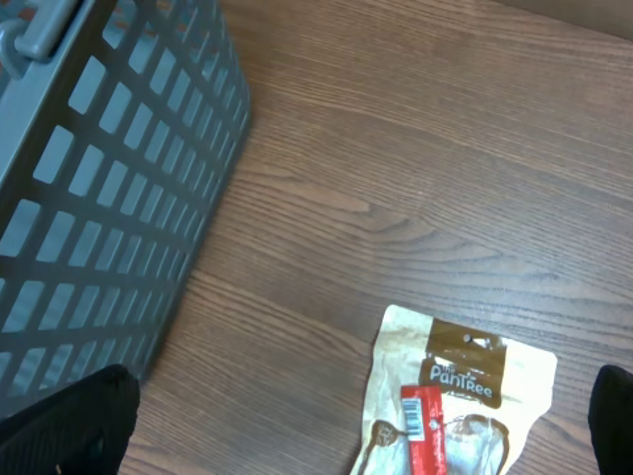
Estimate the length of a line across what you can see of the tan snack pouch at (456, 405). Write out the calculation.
Real size ≈ 14.5 cm
Opposite edges: (366, 388), (535, 420)
Apparent size = √((535 − 366)² + (420 − 388)²) = 172 px
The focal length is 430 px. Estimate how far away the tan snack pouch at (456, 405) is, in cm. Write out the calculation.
Depth = focal length × real size / apparent size = 430 × 14.5 / 172 = 36.2 cm
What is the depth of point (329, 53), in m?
0.452
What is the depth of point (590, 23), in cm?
43.2
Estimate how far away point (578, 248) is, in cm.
39.7
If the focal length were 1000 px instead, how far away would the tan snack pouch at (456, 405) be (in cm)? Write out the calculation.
Depth = focal length × real size / apparent size = 1000 × 14.5 / 172 = 84.3 cm
